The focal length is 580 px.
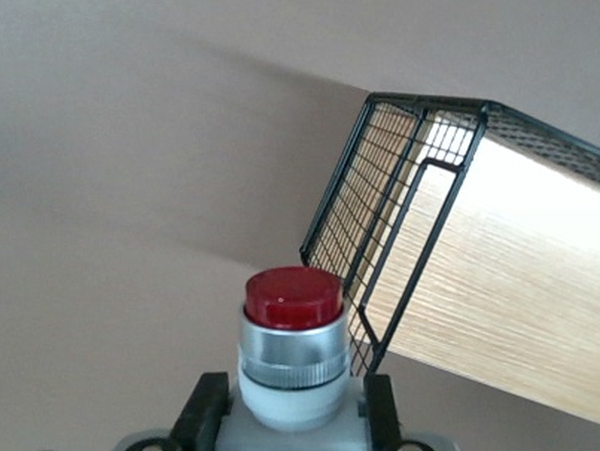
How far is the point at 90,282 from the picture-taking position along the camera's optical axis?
0.511m

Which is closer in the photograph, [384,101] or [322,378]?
[322,378]

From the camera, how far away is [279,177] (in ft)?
1.650

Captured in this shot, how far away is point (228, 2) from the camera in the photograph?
46.5 centimetres

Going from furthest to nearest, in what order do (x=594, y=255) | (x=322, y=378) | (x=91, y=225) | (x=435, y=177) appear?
(x=91, y=225) → (x=594, y=255) → (x=435, y=177) → (x=322, y=378)

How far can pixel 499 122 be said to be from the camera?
0.967 ft

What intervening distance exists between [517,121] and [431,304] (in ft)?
0.484

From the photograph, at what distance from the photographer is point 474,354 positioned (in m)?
0.380

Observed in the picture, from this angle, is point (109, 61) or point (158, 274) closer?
point (109, 61)

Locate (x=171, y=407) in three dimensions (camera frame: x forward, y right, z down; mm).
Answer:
(545, -118, 168)

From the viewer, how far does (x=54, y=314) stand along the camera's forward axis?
1.690 feet

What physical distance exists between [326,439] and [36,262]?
17.05 inches

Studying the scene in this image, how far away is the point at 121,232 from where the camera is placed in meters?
0.503

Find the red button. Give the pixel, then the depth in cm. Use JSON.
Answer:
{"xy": [294, 344], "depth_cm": 13.1}

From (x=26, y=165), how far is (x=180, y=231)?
0.445 feet

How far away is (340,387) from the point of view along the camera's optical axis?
14.0cm

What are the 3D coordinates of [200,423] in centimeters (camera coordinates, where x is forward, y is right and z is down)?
(13.4, -2.3, 4.5)

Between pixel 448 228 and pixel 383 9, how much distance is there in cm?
21.9
